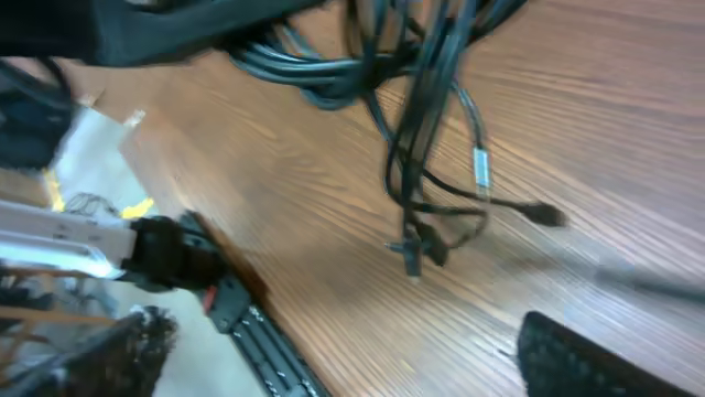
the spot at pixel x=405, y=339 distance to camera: 40.5 cm.
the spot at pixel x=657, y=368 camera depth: 30.4 cm.
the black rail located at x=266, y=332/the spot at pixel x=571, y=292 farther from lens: The black rail located at x=266, y=332.
